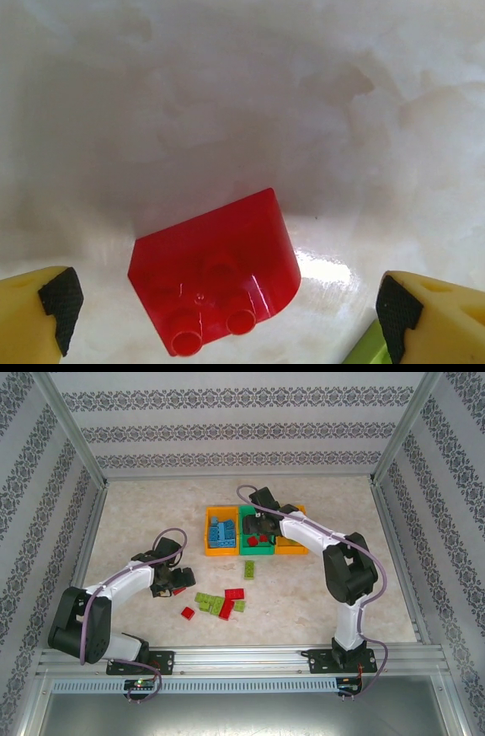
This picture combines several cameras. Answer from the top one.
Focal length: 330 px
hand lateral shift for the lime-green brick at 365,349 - 5.3cm to the right
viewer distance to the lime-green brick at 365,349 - 12.6cm
